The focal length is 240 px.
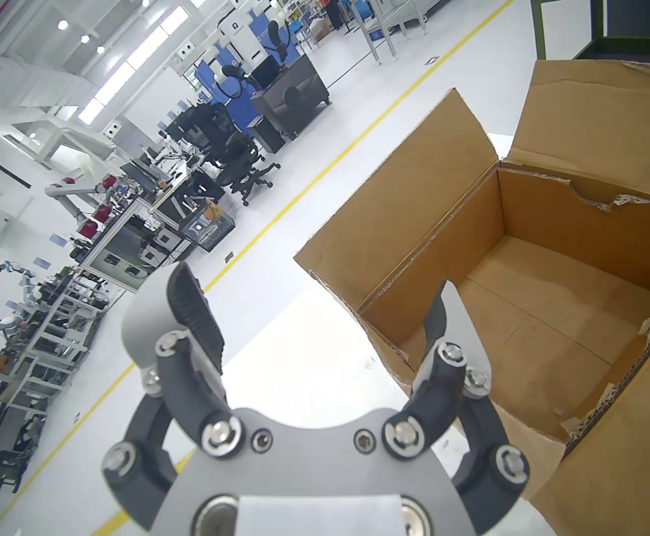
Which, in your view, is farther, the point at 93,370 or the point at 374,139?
the point at 93,370

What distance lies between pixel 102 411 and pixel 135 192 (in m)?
2.508

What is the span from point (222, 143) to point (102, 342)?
3.450 metres

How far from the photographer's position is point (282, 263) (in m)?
1.924

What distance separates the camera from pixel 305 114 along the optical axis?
3.356 metres

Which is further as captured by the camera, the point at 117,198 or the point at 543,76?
the point at 117,198

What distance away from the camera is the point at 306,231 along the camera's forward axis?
6.496ft

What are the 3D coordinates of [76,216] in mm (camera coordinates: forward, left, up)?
(2923, 3087, 691)

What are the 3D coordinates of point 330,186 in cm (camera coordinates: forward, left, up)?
(215.6, -12.5, 75.5)

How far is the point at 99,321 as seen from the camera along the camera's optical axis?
4273mm

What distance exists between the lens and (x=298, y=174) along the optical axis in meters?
2.669

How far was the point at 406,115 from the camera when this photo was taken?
2.089 metres

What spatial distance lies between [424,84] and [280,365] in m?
2.810

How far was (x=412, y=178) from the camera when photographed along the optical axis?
305mm

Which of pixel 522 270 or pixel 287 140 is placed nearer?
pixel 522 270

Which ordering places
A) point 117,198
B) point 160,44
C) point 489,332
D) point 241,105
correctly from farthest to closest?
point 160,44
point 241,105
point 117,198
point 489,332

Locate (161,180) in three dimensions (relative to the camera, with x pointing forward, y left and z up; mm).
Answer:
(3084, 2026, 1180)

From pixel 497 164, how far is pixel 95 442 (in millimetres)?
3466

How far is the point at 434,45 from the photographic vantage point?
8.414 ft

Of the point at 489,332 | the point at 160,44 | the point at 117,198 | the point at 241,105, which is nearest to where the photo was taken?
the point at 489,332

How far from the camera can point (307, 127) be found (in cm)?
339.1

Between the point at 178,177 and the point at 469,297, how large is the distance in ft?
11.303

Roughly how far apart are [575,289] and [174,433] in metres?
2.127
